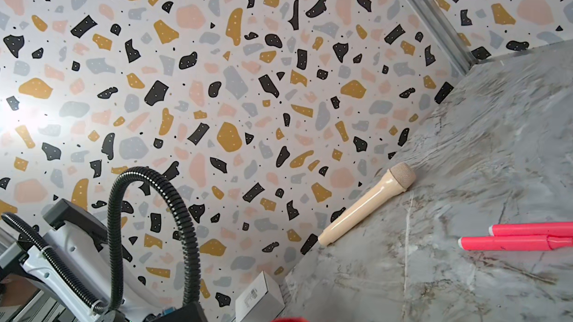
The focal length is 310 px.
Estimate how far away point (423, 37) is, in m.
0.771
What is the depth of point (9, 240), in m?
0.659
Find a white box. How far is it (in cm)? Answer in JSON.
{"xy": [260, 302], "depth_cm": 62.1}
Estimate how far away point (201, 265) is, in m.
0.755
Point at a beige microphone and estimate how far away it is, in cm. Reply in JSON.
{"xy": [399, 177], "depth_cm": 57.2}
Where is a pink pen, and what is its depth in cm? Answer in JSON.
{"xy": [525, 243], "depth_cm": 33.6}
